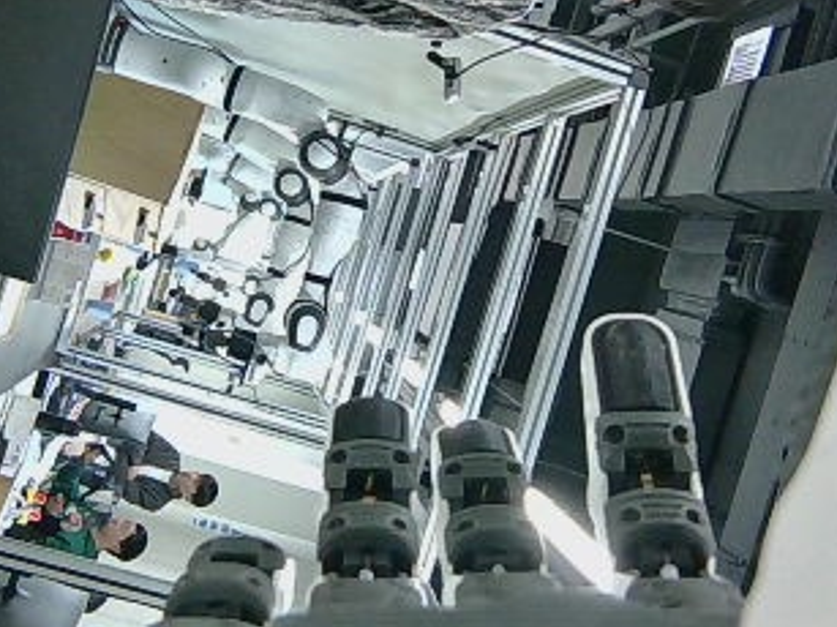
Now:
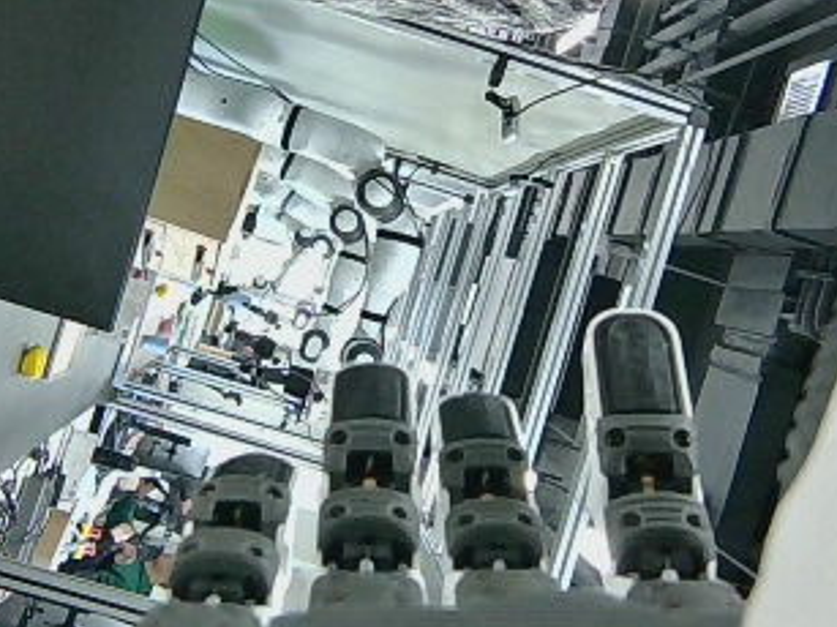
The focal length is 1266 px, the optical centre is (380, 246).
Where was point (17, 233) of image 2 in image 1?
out of view
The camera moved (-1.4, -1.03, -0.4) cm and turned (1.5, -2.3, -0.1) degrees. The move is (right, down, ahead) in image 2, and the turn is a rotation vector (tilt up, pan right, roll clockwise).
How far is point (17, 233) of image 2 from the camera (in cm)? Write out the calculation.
In image 1: out of view, so can't triangulate
Depth by eye ≈ 78.3 cm
